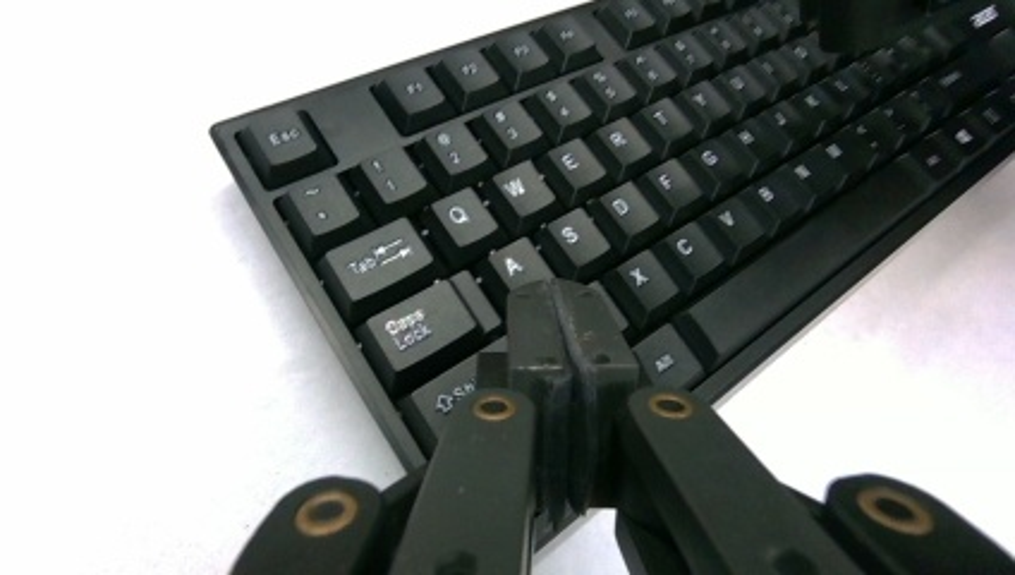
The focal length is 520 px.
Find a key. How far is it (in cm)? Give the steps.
Position in the image: (379, 269)
Edge pixels: (332, 293), (422, 243)
Size in pixels = sqrt((422 - 332)^2 + (293 - 243)^2) = 103 px
Physical size ≈ 2.4 cm
Distance = focal length * physical size / size in pixels = 520 * 2.4 / 103 = 12.1 cm
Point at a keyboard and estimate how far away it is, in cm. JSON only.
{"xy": [635, 149], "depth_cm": 15.3}
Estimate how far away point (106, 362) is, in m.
0.119
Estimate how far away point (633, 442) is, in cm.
6.7
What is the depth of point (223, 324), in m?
0.129
